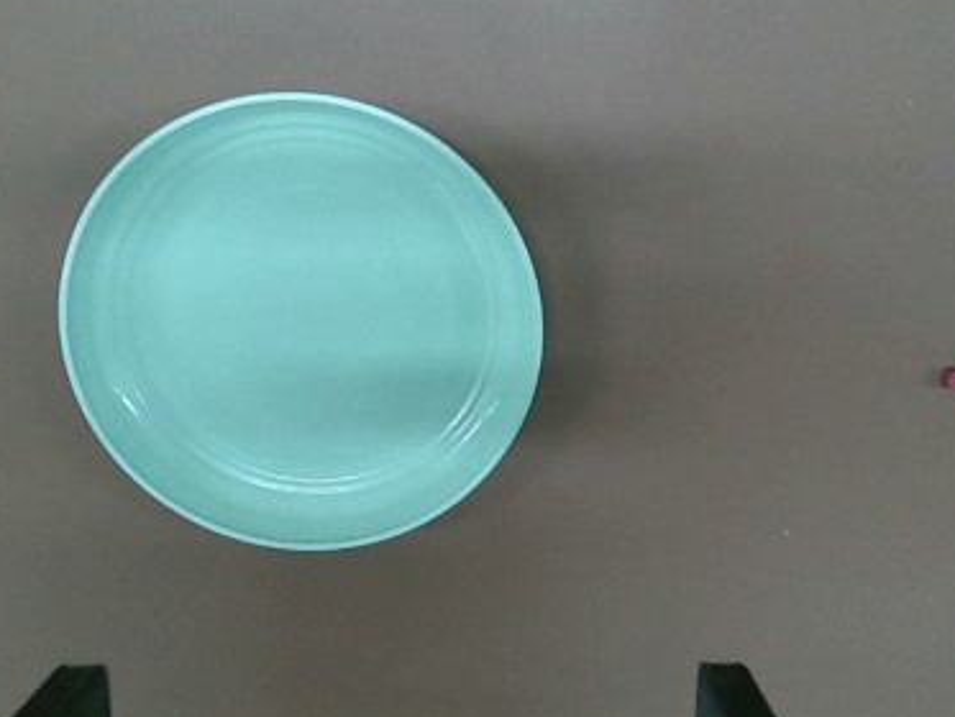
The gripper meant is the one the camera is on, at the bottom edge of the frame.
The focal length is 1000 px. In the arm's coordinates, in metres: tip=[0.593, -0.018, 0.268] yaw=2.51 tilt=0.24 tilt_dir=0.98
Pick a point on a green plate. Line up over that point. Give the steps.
Green plate: at (298, 313)
Going straight down, the gripper lands at: (437, 253)
Error right in the image ≈ -0.061 m
Error up in the image ≈ -0.026 m
Image right, in the arm's axes = (cos(yaw), sin(yaw)) = (cos(2.51), sin(2.51)) = (-0.807, 0.590)
Image up, in the arm's axes = (-sin(yaw), cos(yaw)) = (-0.590, -0.807)
Move = error right × image right + error up × image up = -0.061 × (-0.807, 0.590) + (-0.026) × (-0.590, -0.807) = (0.065, -0.015) m
New position = tip + move = (0.593, -0.018) + (0.065, -0.015) = (0.658, -0.033) m
Distance to move = √(0.065² + (-0.015)²) = 0.067 m
Lined up before moving (within 0.02 m)? 0.067 ≥ 0.02, so no
